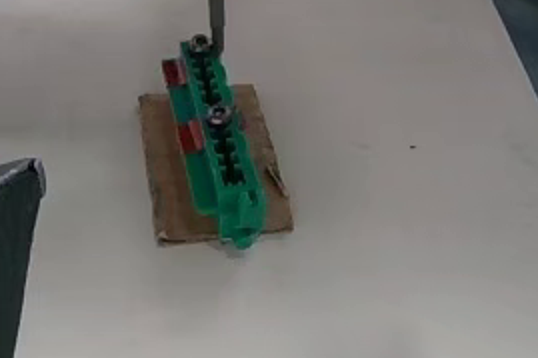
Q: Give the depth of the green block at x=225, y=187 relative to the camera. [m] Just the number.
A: 0.148
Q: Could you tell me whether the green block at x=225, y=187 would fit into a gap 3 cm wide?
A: Yep
